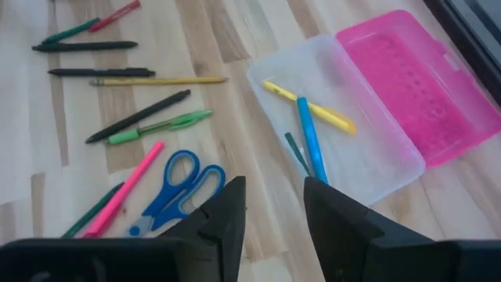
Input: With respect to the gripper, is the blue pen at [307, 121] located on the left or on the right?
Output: right
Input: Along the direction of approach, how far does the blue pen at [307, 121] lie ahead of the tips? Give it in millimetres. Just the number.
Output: 216
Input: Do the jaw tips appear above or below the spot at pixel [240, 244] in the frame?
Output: above
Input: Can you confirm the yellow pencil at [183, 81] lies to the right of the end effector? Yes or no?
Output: no
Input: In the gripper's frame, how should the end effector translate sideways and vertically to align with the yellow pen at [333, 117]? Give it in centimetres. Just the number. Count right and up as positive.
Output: (+9.6, -3.0)
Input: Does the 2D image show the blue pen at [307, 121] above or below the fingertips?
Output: above
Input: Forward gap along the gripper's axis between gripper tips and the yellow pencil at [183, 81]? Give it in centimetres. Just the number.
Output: 26.2
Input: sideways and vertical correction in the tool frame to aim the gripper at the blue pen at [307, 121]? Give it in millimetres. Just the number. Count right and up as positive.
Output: (+60, -32)
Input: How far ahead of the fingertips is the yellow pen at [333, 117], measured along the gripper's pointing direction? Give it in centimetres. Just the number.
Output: 22.9
